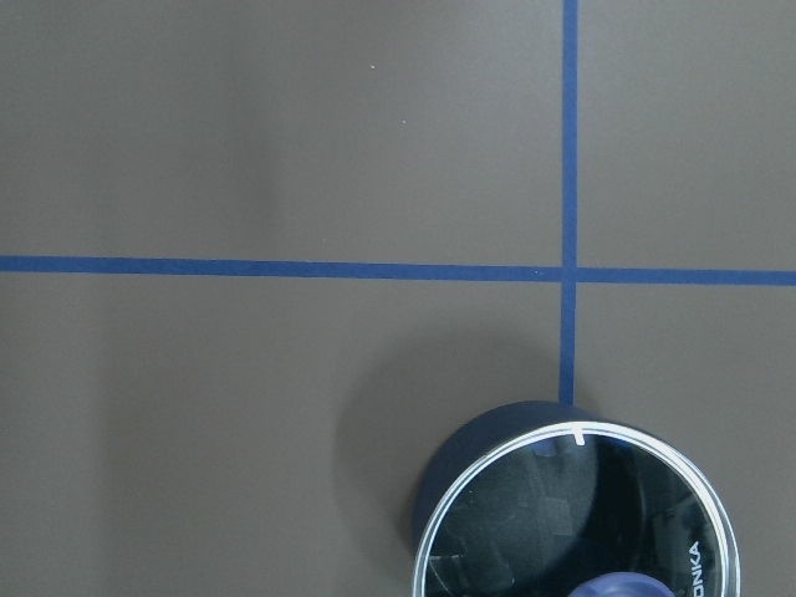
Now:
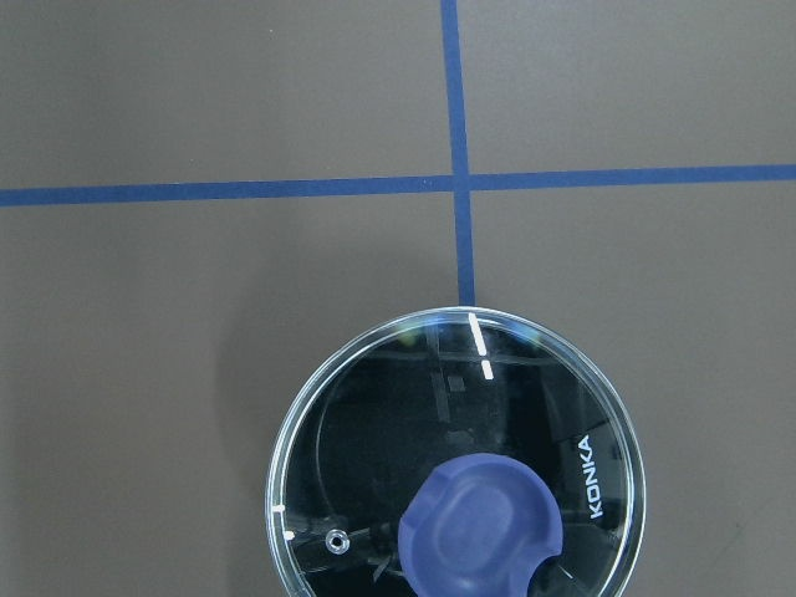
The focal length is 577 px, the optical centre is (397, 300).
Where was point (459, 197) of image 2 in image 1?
[566, 288]
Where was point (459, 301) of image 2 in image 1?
[559, 388]
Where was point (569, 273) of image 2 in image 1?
[661, 364]
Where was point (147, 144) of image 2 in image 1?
[283, 223]
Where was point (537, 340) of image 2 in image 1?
[655, 452]
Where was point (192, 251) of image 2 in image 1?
[319, 325]
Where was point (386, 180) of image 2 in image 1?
[500, 270]
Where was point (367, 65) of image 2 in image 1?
[491, 160]
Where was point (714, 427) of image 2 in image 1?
[778, 511]
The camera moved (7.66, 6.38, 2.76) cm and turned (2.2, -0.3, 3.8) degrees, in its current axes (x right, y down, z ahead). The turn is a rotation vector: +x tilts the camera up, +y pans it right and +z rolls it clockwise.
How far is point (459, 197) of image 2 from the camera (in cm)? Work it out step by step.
Same point in image 1: (566, 288)
Lens distortion: small
With the camera's turn undone = (566, 288) rotated by (-2.2, 0.3, -3.8) degrees = (569, 299)
Disparity in x = 569 - 459 = 110 px
Pixels from centre = 569 - 397 = 172 px
Depth = (focal length * move right - pixels from centre * move ahead) / disparity = (577 * 7.66 - 172 * 2.76) / 110 = (4419.82 - 474.72) / 110 = 3945.1 / 110 = 35.9 cm
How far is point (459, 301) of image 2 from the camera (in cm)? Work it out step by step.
Same point in image 1: (559, 388)
Lens distortion: small
With the camera's turn undone = (559, 388) rotated by (-2.2, 0.3, -3.8) degrees = (570, 400)
Disparity in x = 570 - 459 = 111 px
Pixels from centre = 570 - 397 = 173 px
Depth = (focal length * move right - pixels from centre * move ahead) / disparity = (577 * 7.66 - 173 * 2.76) / 111 = (4419.82 - 477.48) / 111 = 3942.34 / 111 = 35.5 cm
